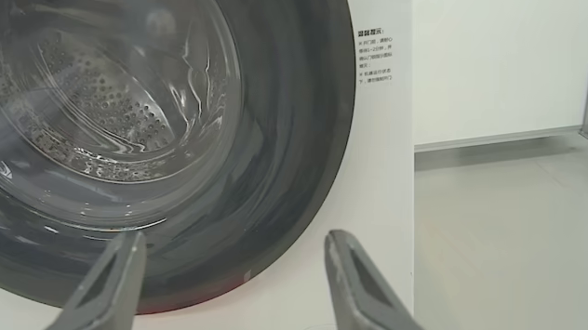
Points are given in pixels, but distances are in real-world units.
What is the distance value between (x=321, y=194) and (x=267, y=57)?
0.440 ft

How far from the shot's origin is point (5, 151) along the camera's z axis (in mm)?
465

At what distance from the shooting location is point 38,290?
0.464m

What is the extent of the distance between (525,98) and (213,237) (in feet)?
2.906

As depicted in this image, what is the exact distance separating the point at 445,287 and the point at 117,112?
1.836ft

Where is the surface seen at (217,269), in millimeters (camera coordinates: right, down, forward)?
(-78, 106, 458)

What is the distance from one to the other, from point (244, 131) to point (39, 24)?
21.5 cm

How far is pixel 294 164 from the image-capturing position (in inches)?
17.19

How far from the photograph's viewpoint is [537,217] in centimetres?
89.4

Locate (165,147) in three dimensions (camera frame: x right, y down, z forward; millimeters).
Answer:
(-135, -19, 482)

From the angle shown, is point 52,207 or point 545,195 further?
point 545,195

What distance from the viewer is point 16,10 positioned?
0.418 metres

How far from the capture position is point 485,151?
1.195 meters

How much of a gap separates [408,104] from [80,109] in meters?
0.327

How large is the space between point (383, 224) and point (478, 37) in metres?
0.699

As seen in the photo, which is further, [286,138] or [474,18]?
[474,18]

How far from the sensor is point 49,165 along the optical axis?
0.480 m

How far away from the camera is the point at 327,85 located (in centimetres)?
41.2

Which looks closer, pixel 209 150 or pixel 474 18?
pixel 209 150

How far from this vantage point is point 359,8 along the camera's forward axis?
415 millimetres

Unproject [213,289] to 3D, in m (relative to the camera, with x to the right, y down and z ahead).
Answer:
(-0.084, 0.130, 0.465)
